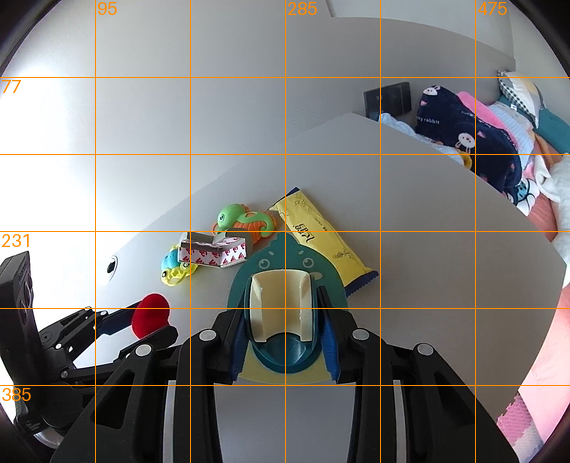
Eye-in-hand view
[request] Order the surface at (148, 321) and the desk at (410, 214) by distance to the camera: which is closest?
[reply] surface at (148, 321)
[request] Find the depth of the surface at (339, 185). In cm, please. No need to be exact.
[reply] 27
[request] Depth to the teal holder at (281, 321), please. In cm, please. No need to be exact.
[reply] 9
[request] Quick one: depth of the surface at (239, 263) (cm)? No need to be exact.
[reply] 24
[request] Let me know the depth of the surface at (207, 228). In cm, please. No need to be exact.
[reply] 29
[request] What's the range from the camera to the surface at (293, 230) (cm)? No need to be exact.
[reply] 22
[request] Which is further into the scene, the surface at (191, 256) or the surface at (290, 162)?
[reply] surface at (290, 162)
